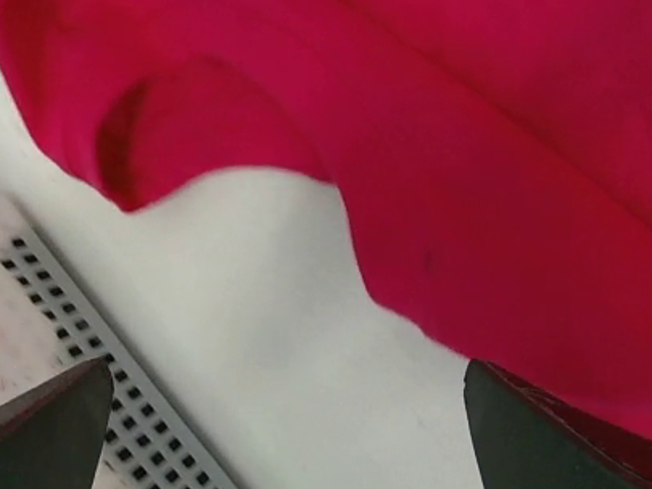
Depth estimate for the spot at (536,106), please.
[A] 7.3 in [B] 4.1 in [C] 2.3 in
[A]
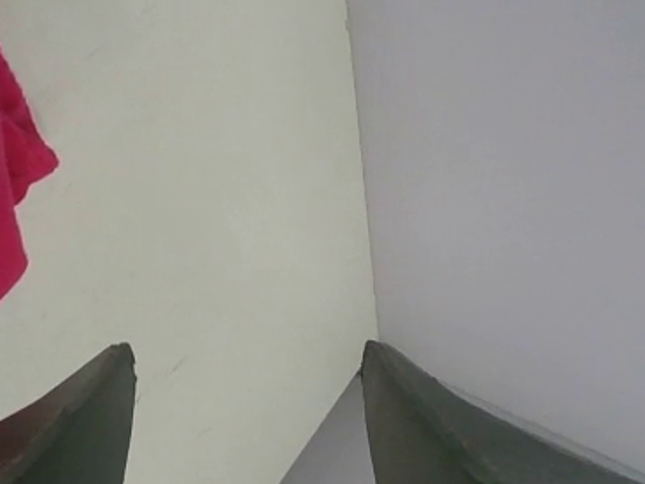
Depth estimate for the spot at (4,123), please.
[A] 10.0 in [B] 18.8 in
[A]
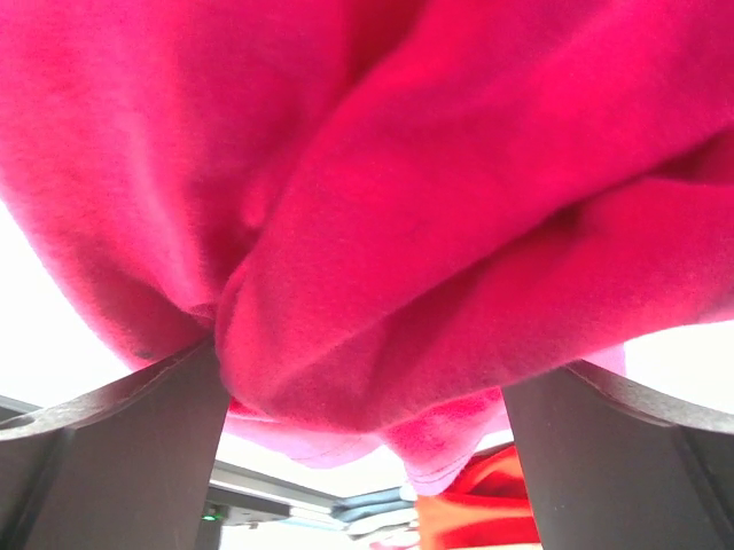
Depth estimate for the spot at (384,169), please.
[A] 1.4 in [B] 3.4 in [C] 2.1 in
[B]
